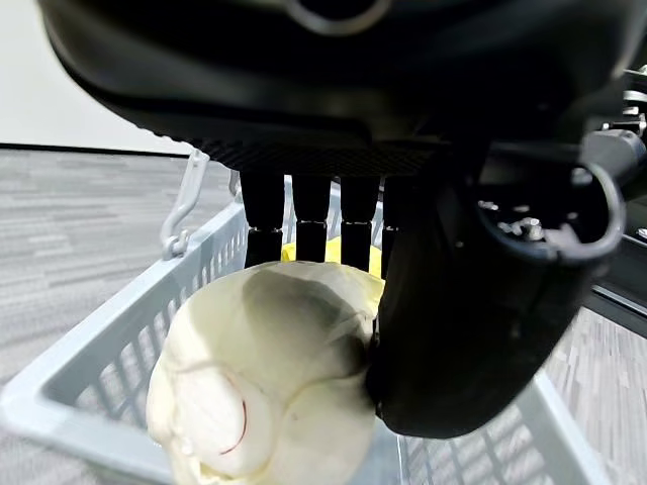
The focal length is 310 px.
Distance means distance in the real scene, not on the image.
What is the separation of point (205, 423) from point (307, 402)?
0.097 feet

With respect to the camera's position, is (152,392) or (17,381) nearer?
(152,392)

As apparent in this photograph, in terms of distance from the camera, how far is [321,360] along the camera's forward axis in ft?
0.277

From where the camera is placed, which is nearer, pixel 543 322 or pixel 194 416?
pixel 543 322

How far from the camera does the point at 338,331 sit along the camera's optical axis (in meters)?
0.087

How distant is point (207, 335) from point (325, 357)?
34 mm

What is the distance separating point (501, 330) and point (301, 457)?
63 millimetres

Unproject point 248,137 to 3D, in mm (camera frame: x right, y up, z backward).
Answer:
(-19, 25, -66)

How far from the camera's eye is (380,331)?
0.081 meters

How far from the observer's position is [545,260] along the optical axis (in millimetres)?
50

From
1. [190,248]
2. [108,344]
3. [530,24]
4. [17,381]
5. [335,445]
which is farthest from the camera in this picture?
[190,248]

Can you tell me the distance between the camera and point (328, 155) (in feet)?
0.231

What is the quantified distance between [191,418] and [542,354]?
8.9 cm

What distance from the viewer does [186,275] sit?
26.1 cm

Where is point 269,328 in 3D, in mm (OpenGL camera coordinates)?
(-20, -21, -88)

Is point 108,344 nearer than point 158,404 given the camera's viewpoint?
No

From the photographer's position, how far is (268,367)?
85 millimetres

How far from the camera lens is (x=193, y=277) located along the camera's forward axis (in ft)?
0.894

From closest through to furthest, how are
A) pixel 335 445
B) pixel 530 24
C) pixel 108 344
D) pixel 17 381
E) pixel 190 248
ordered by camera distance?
pixel 530 24
pixel 335 445
pixel 17 381
pixel 108 344
pixel 190 248

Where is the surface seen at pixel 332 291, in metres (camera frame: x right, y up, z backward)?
(-0.002, -0.011, -0.093)

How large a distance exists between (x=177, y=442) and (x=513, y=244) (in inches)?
3.99

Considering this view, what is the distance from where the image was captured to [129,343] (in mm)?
211
